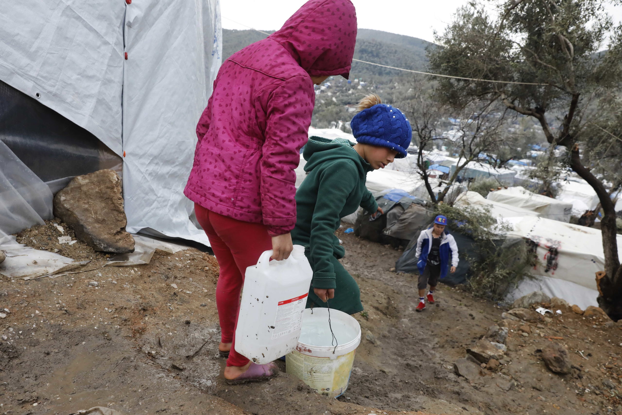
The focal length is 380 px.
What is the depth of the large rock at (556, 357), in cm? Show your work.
Edge pixels: (556, 342), (556, 372)
Real size ≈ 27.7 cm
Size in pixels = 372 - 342 = 30 px
Depth = focal length × real size / size in pixels = 380 × 27.7 / 30 = 350.9 cm
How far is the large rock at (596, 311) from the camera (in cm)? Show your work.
Edge pixels: (583, 315), (609, 318)
Real size ≈ 35.7 cm
Size in pixels = √((609 - 583)² + (318 - 315)²) = 26 px
Depth = focal length × real size / size in pixels = 380 × 35.7 / 26 = 521.8 cm
